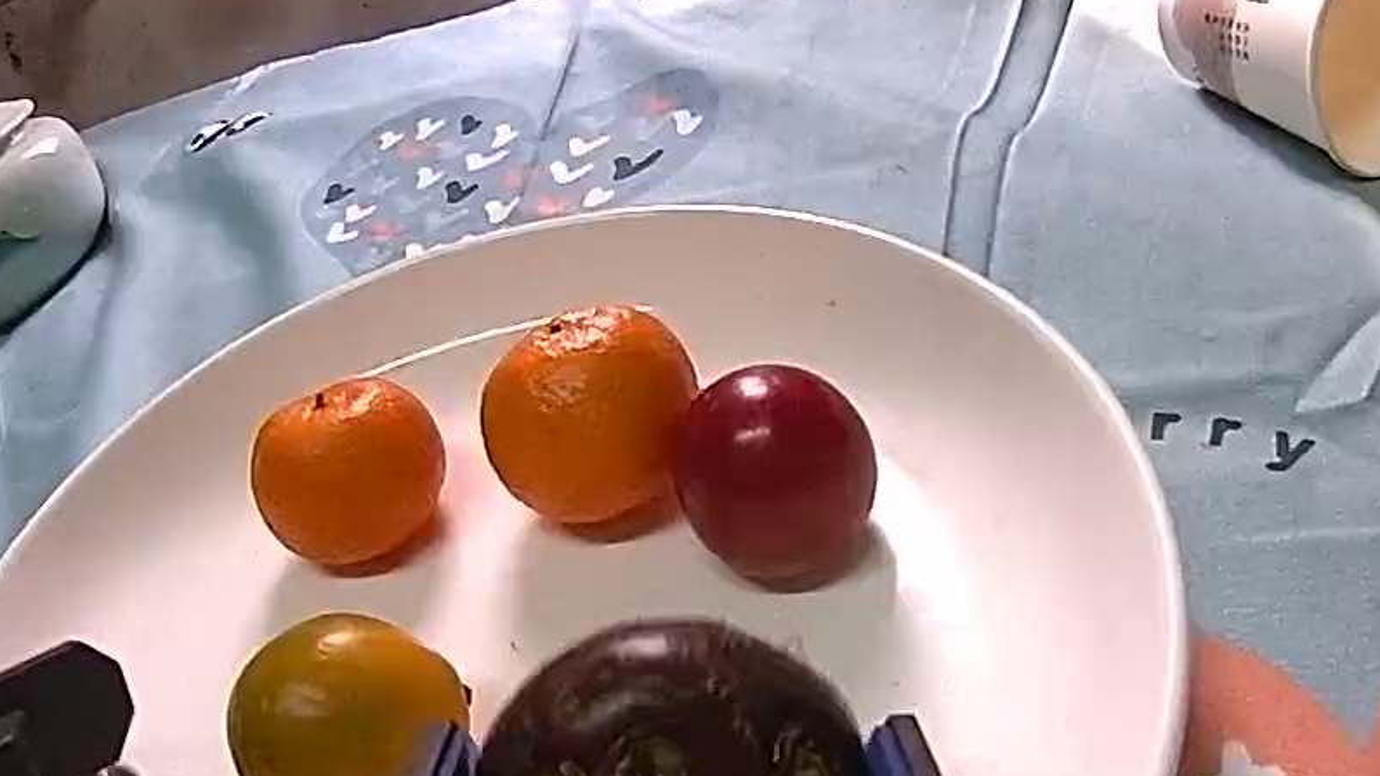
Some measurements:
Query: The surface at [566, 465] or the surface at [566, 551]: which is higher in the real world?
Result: surface at [566, 465]
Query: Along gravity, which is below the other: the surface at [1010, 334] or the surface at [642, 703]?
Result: surface at [1010, 334]
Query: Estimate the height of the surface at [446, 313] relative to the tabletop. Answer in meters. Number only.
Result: 0.017
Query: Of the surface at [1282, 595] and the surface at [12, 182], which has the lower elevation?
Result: surface at [1282, 595]
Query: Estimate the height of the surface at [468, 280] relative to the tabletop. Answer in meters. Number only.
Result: 0.021
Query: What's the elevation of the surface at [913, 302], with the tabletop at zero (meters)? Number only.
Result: 0.020
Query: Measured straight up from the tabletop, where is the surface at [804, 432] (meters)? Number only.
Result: 0.032
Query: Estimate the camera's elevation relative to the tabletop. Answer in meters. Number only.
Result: 0.161
